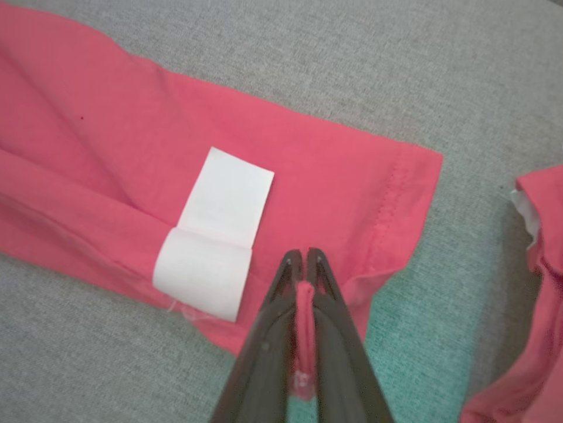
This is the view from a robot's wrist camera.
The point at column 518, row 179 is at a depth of 0.109 m.
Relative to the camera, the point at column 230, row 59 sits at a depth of 0.154 m.
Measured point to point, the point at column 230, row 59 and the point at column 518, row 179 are 0.143 m apart.
